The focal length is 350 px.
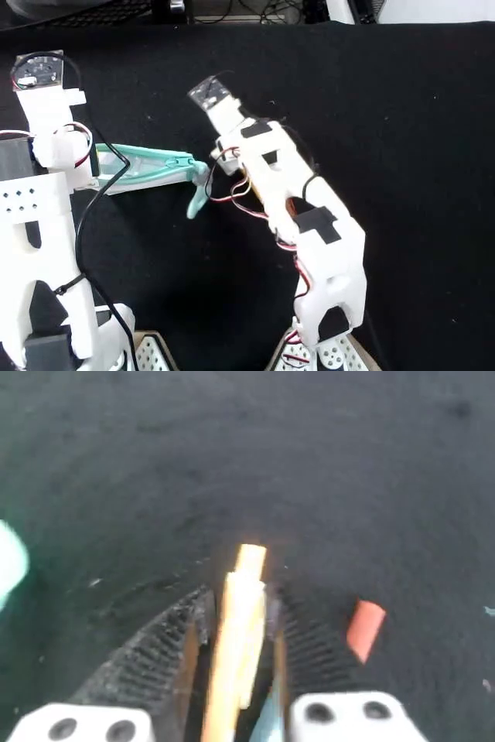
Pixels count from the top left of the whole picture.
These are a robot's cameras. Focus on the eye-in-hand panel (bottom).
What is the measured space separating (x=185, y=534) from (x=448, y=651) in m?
0.111

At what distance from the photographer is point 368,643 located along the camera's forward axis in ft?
0.418

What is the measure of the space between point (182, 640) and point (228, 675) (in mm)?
25

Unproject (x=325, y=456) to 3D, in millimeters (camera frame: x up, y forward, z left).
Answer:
(34, 124, -29)

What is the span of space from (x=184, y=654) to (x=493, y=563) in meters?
0.122

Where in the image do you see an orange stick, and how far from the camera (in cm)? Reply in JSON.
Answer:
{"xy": [236, 635], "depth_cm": 11.6}

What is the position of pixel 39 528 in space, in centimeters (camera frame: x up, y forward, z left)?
(0.8, 11.6, 6.7)

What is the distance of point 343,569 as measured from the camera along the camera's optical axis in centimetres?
13.0

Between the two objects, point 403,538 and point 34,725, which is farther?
point 403,538

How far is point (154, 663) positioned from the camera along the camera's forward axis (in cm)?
9.2

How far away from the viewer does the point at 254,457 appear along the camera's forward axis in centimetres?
12.1

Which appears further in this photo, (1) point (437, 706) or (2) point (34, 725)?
(1) point (437, 706)

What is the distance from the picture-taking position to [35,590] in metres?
0.118

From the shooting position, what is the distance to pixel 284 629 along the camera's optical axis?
0.341 ft

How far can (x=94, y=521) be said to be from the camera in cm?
11.8

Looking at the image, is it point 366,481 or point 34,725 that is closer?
point 34,725

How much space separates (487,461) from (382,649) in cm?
8.1

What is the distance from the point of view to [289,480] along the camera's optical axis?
124 millimetres
